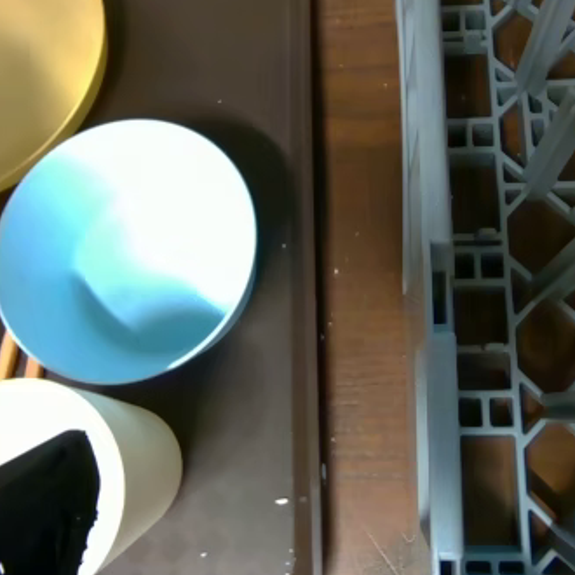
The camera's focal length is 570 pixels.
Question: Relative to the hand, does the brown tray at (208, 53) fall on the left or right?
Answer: Left.

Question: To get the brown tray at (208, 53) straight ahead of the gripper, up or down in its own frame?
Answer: Up.

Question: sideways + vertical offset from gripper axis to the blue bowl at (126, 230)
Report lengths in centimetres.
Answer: Left 12.0 centimetres, then down 3.0 centimetres.

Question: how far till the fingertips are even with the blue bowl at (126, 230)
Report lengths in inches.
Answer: 7.8 inches.

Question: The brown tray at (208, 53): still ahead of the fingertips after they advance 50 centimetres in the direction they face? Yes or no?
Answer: No.

